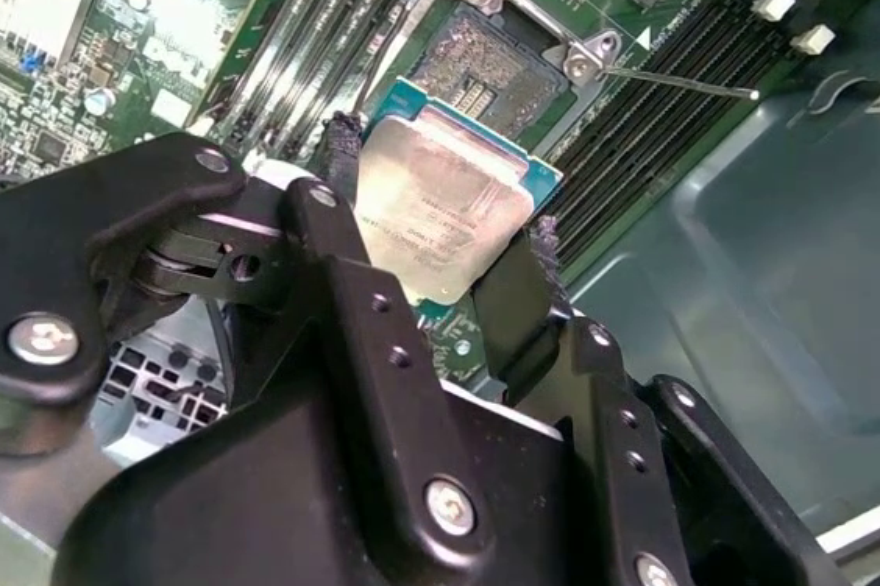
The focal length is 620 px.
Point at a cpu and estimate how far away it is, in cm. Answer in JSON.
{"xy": [436, 217], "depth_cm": 14.5}
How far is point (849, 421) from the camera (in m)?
0.150
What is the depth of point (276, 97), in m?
0.236
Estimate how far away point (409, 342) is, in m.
0.082
